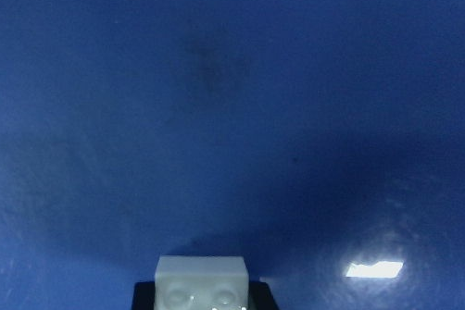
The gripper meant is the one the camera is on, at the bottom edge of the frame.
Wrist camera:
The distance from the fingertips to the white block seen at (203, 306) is 17 mm.
